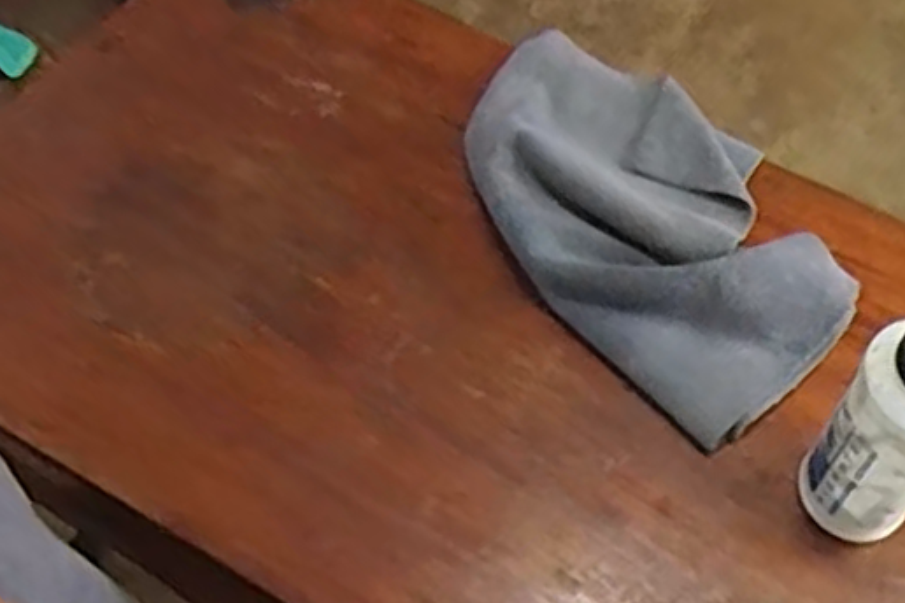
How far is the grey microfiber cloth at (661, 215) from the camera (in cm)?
66.7
